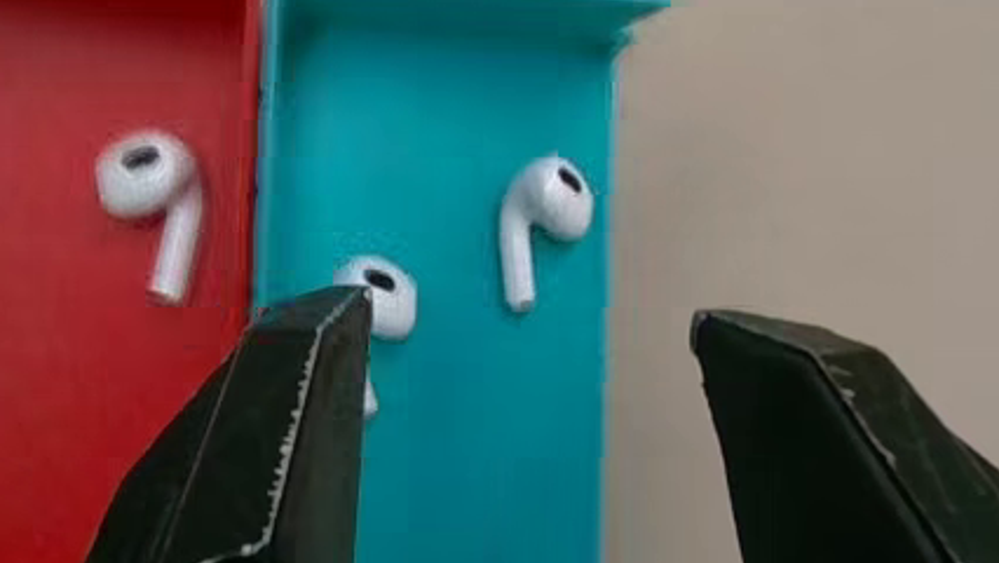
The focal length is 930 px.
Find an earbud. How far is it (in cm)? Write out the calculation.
Position in the image: (146, 170)
Endpoints: (138, 132), (172, 304)
Size in the image = sqrt((172 - 138)^2 + (304 - 132)^2) = 175 px
Physical size: about 3.1 cm
Distance from the camera = focal length * physical size / size in the image = 930 * 3.1 / 175 = 16.5 cm
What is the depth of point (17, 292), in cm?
16.5
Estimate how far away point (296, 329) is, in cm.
8.0
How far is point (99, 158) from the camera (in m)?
0.168
